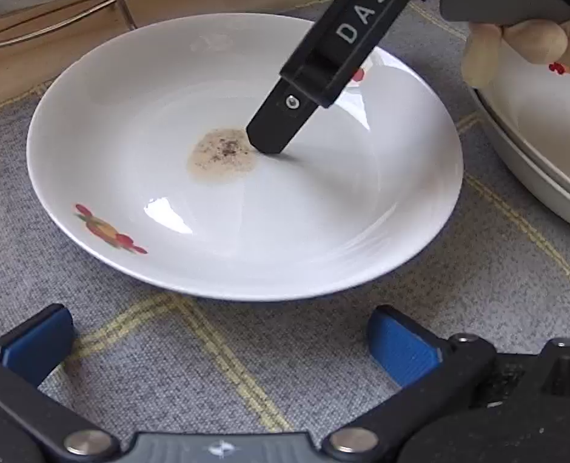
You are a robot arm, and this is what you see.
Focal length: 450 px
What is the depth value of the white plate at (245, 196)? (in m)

~0.184 m.

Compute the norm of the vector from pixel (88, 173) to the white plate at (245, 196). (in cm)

~6.5 cm.

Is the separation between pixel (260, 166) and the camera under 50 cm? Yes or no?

Yes.

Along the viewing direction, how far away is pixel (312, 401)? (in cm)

~13.9 cm.

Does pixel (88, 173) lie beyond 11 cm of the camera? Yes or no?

Yes.

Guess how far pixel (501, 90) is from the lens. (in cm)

~25.4 cm.

